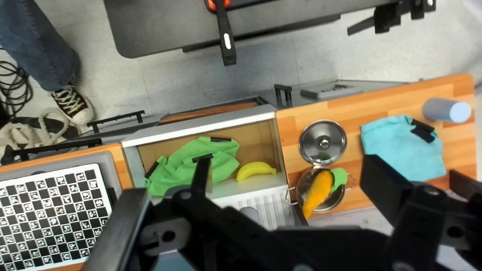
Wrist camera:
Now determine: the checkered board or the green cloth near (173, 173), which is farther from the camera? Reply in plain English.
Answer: Probably the green cloth.
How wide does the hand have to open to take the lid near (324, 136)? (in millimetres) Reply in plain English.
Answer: About 93 mm across.
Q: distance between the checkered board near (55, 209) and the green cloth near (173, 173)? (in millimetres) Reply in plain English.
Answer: Somewhere around 243 mm.
